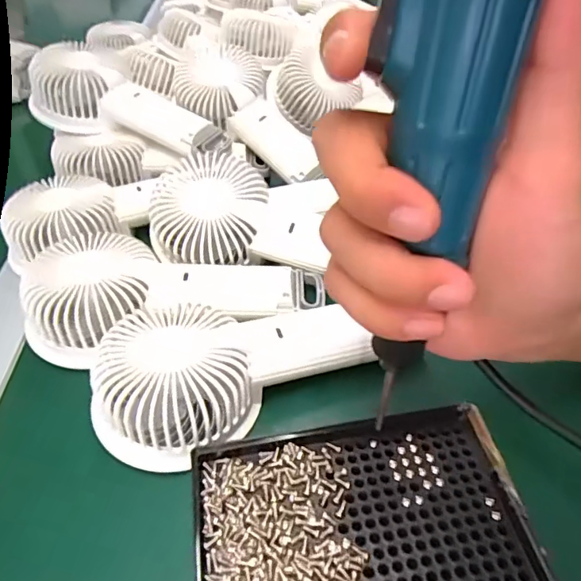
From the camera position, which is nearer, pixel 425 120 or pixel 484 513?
pixel 425 120

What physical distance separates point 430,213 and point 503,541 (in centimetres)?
15.1

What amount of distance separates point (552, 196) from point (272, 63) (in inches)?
15.87

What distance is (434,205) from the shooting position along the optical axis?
14.3cm

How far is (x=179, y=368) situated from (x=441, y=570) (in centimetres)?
14.4

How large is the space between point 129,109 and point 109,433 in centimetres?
26.7

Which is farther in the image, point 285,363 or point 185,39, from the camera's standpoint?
point 185,39

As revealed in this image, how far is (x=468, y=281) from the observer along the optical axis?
0.15 metres

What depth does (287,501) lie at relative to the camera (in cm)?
21.9

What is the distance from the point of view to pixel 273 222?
32.1cm

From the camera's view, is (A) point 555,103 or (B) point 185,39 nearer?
(A) point 555,103

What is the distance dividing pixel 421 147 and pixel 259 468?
161 millimetres

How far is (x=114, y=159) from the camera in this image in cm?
40.4

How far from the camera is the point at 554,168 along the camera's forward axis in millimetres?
143

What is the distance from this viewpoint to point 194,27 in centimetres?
53.5

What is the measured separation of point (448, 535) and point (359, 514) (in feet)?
0.12

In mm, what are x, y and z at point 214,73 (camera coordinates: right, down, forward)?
(-64, -183, 418)

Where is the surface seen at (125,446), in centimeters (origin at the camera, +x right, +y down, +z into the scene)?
(-8.0, 7.6, 24.1)

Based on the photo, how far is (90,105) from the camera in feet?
1.33

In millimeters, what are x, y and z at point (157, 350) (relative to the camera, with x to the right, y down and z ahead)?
(-66, 30, 246)

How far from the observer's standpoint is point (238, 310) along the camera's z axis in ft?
0.97

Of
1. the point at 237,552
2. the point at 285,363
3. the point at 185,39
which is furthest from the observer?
the point at 185,39

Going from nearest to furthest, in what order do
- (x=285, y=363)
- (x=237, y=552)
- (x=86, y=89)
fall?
(x=237, y=552), (x=285, y=363), (x=86, y=89)
